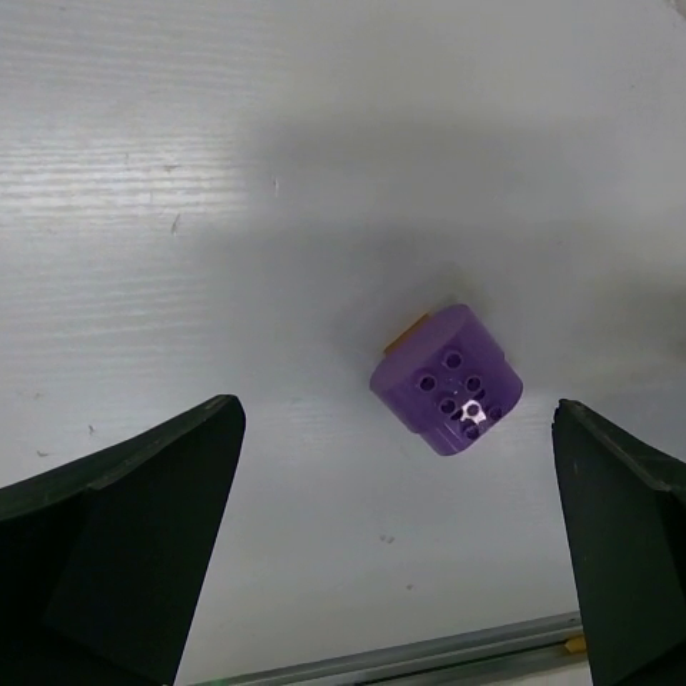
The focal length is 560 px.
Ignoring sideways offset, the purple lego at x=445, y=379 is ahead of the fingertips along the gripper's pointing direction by 7.4 cm.
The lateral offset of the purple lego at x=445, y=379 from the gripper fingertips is 2.1 cm to the right.
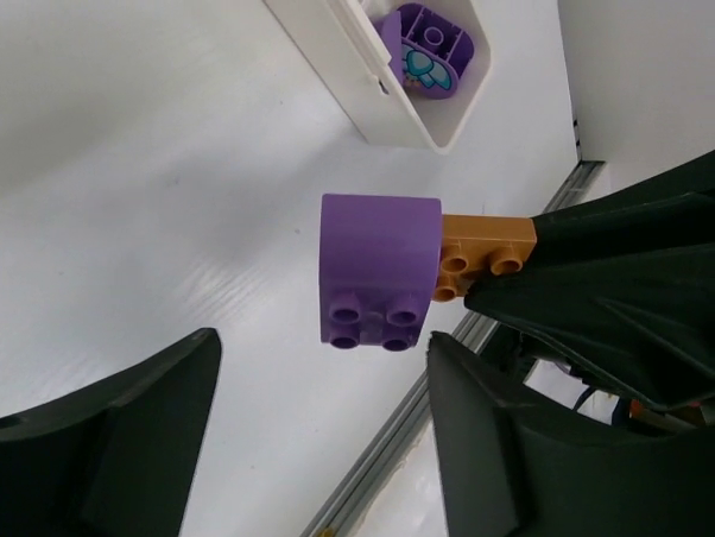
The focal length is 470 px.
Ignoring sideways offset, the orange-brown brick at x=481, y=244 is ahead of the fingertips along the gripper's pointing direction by 1.7 cm.
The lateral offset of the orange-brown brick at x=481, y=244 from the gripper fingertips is 4.9 cm to the right.
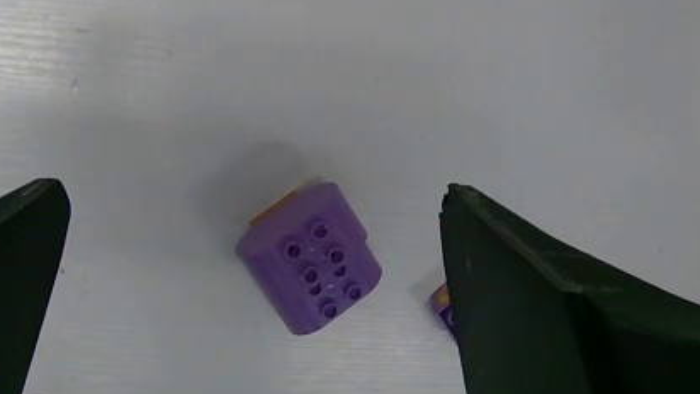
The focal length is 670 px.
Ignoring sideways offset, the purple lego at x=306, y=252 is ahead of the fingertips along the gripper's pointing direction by 7.7 cm.
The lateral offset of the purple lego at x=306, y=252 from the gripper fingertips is 2.3 cm to the right.
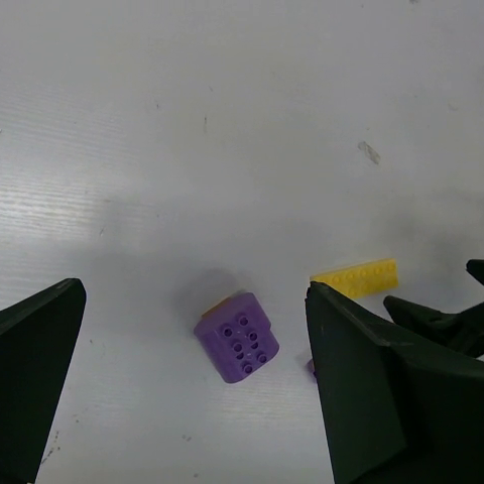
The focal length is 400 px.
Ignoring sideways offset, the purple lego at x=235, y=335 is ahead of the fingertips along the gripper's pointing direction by 7.0 cm.
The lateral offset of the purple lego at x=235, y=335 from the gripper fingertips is 3.1 cm to the right.
